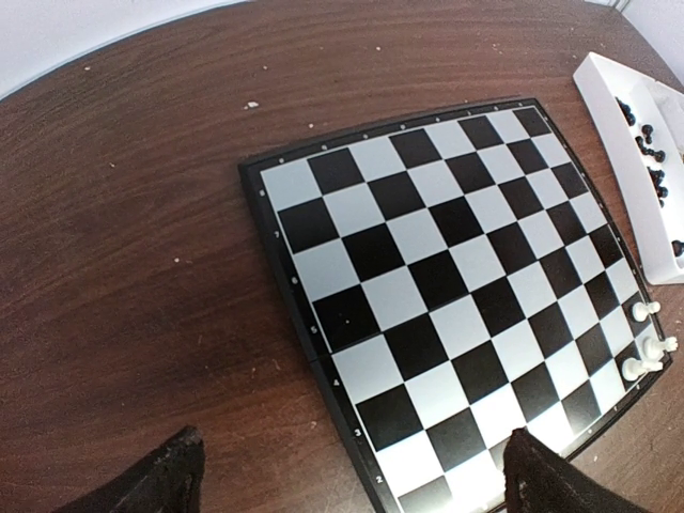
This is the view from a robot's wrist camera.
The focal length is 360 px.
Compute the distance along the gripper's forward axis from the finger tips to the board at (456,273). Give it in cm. 14.1 cm in the pointing direction.
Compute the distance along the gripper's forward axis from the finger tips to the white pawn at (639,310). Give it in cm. 13.2 cm in the pointing direction.
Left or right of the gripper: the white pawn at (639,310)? Looks like right.
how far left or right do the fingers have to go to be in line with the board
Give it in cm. Probably 6.5 cm to the right.
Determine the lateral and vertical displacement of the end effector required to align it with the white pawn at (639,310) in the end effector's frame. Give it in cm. Shift 23.3 cm to the right and 4.0 cm down.
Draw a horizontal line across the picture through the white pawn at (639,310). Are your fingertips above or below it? In the picture, the fingertips are below the white pawn at (639,310).
